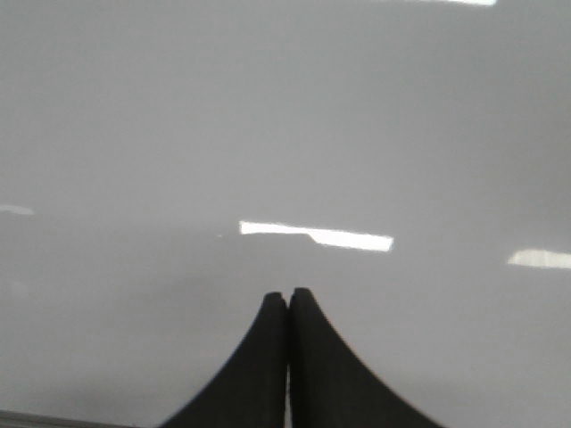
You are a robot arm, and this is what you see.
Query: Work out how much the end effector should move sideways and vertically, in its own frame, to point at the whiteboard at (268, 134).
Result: 0.008 m to the left, 0.034 m up
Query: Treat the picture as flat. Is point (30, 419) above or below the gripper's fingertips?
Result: below
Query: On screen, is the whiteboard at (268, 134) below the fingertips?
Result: no
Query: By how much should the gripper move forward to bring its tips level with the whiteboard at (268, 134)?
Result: about 0.088 m
